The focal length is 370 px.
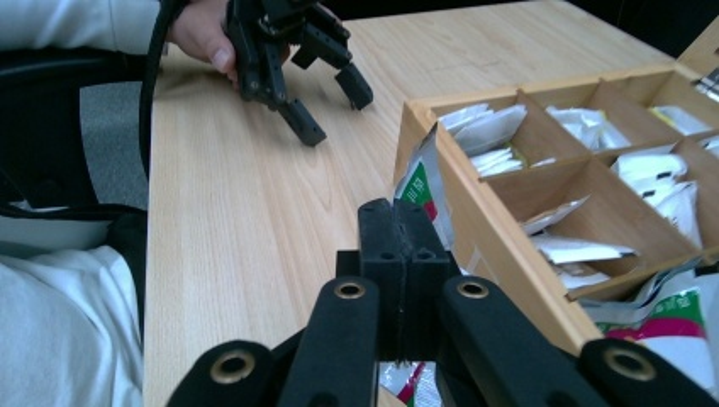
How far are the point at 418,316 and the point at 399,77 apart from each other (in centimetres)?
36.4

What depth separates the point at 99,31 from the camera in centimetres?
31.1

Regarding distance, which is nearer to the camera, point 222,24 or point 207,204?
point 207,204

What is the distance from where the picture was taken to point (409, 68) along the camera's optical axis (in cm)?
41.5

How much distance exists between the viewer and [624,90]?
277mm

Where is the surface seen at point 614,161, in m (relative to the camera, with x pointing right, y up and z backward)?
(0.148, 0.024, -0.212)

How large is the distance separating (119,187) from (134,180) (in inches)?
1.89

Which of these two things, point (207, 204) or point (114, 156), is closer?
point (207, 204)

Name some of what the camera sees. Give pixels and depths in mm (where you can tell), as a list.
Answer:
- silver sachet [424,180]
- box wall [475,229]: 186 mm

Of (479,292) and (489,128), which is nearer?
(479,292)

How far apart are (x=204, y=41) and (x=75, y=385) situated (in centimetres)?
25.2

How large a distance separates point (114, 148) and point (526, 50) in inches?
53.71

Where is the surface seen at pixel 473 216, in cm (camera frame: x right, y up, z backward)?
(5.8, -0.6, -18.4)

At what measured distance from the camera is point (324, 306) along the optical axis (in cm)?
6.6

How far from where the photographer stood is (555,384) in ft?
0.159

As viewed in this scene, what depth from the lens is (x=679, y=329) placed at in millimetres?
149

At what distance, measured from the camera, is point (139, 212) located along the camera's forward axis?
358 millimetres

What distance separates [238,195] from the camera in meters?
0.278
